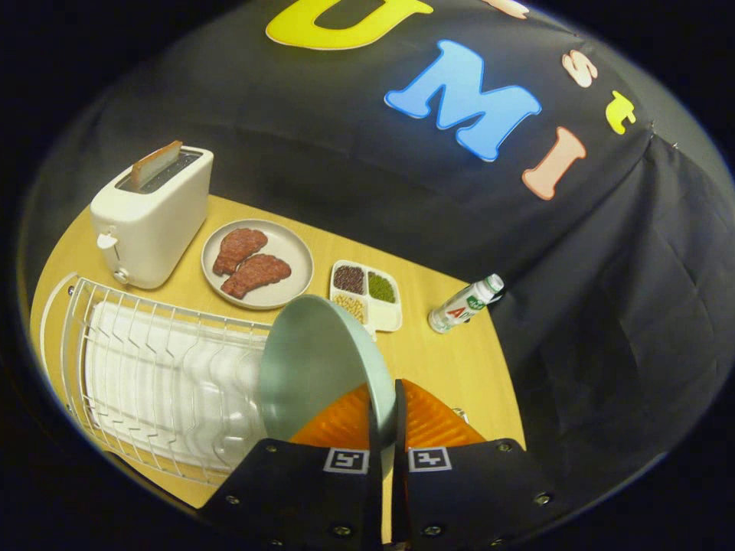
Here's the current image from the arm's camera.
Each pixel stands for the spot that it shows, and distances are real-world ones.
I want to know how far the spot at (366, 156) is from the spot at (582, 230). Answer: 0.795 meters.
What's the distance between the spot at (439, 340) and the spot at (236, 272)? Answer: 0.454 meters.
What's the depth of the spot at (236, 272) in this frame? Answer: 0.379 meters.
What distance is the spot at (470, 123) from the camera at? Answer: 0.451 meters.
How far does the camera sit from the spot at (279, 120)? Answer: 0.409 meters.
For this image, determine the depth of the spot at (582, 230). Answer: 0.647 meters.
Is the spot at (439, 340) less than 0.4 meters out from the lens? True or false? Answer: False.
